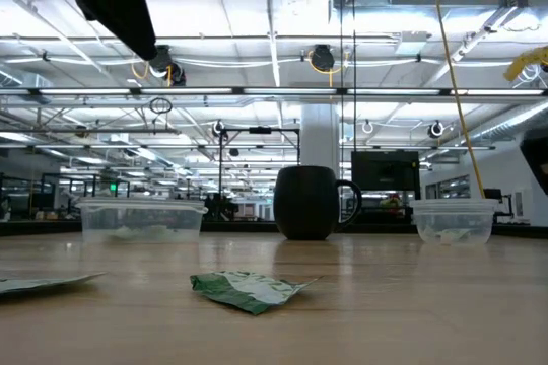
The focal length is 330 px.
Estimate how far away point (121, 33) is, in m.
0.26
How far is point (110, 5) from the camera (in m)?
0.22
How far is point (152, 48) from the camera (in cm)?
26.4
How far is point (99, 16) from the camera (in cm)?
25.9
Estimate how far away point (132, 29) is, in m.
0.23
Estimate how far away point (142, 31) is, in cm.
23.2
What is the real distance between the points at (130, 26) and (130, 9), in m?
0.01
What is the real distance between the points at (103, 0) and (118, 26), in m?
0.04
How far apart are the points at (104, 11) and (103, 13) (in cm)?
0.2
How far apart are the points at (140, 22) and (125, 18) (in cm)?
1.0
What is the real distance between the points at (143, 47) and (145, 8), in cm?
3.8
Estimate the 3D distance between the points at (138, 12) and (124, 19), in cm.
1.1
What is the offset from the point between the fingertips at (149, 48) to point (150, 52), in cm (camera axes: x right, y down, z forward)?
-0.4, -0.2, 1.3
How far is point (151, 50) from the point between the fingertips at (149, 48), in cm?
1.4
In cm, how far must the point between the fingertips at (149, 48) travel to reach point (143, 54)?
1.4
